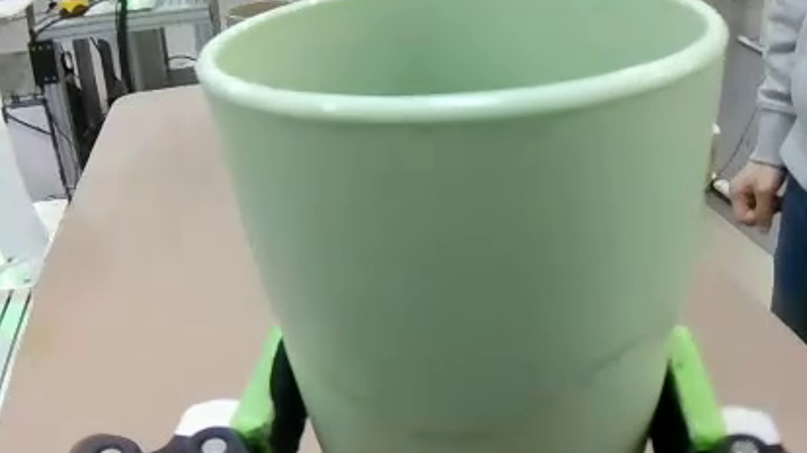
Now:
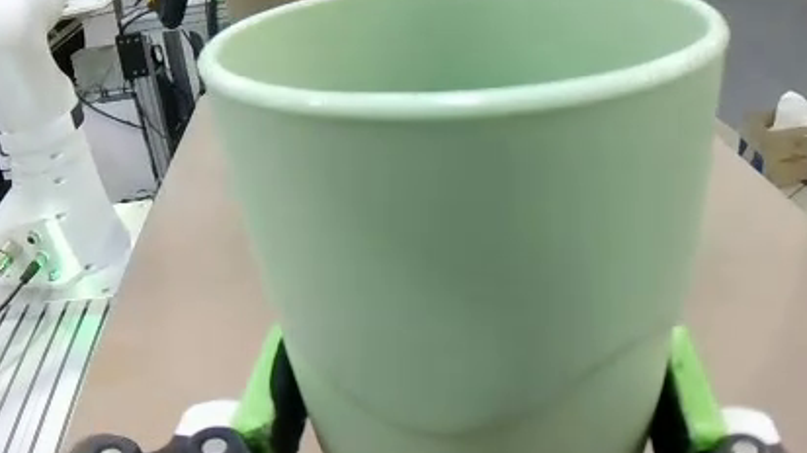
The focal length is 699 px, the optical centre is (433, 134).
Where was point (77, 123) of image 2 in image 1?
[5, 123]
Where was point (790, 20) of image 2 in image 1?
hidden
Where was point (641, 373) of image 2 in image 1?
on the gripper
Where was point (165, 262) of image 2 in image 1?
[87, 249]
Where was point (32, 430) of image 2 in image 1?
out of view
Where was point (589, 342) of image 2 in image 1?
on the gripper
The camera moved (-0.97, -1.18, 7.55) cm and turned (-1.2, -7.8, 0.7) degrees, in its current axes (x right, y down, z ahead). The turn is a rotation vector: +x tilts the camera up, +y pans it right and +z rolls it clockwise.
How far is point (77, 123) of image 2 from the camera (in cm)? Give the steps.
Match in image 1: (5, 123)
Lens distortion: too large to triangulate
Estimated depth: about 77.9 cm
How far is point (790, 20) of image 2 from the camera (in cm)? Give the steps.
Match in image 1: hidden, so can't triangulate
Estimated depth: about 400.3 cm
